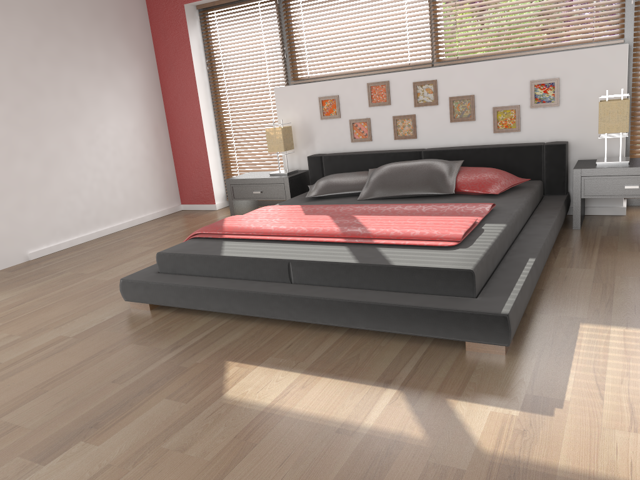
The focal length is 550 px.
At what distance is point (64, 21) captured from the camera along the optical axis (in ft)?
16.2

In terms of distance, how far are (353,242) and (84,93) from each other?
352cm

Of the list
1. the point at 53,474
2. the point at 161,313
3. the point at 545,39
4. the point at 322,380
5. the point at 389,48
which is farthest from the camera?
the point at 389,48

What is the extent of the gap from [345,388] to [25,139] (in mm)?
3869

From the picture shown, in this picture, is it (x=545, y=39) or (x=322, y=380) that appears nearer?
(x=322, y=380)

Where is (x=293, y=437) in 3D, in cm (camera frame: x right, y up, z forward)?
(-9, -66, 185)

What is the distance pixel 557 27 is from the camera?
167 inches

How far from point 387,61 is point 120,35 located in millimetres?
2667

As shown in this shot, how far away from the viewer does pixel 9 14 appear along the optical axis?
177 inches

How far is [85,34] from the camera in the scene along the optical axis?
5.12 m

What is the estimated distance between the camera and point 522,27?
4.36m

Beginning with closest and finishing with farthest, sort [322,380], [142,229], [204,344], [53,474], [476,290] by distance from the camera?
[53,474] < [322,380] < [476,290] < [204,344] < [142,229]

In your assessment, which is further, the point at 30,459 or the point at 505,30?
the point at 505,30

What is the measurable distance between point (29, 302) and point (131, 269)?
0.72 m

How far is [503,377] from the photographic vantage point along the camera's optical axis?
207 centimetres

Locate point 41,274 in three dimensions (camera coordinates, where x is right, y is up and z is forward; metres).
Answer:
(-2.13, -0.26, 4.23)

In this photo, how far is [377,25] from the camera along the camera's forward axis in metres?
4.85

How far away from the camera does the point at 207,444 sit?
186cm

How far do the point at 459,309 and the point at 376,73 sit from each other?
3.22 m

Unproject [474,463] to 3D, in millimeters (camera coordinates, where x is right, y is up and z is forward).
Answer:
(454, -656, 1627)

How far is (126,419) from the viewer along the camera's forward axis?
2.07 meters

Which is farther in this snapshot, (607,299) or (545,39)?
(545,39)

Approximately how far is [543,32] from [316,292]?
2.99 metres
